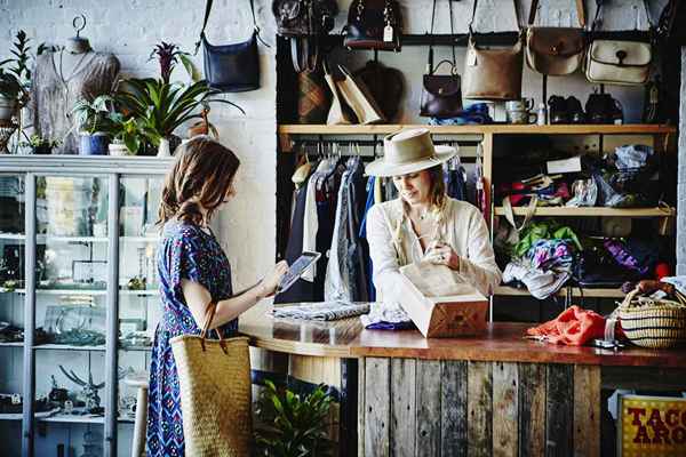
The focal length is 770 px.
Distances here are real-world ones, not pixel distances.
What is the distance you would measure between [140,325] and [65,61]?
186 cm

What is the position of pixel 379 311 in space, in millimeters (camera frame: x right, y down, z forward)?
(145, 334, 3123)

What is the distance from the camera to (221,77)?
501 centimetres

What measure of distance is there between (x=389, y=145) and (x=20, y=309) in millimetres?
2727

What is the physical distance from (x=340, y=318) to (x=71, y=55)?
2.99 metres

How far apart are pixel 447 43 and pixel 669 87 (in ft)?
4.96

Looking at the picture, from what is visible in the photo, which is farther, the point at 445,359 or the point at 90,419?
the point at 90,419

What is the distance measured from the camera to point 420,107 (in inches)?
211

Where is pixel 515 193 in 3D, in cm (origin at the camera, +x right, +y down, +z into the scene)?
(114, -23, 512)

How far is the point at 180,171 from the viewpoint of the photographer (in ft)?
8.82

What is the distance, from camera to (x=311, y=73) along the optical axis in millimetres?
5254

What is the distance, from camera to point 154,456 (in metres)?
2.80

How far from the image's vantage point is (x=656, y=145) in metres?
5.21

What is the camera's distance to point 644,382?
2703 mm

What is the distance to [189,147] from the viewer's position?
2707 millimetres

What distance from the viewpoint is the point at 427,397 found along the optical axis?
104 inches

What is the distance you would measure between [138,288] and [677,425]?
3.21 meters

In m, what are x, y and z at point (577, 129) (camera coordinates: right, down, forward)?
(1.50, -0.63, 4.94)

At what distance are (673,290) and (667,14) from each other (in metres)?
2.58

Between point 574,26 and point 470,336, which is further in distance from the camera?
point 574,26

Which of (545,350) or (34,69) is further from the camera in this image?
(34,69)
